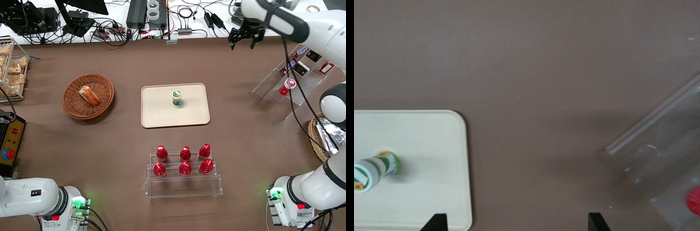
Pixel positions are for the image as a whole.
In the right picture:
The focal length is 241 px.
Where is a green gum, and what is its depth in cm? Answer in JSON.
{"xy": [370, 171], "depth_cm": 41.4}
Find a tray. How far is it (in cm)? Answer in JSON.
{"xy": [426, 138], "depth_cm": 47.9}
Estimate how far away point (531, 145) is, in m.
0.473
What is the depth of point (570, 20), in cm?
42.1
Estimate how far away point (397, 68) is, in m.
0.453
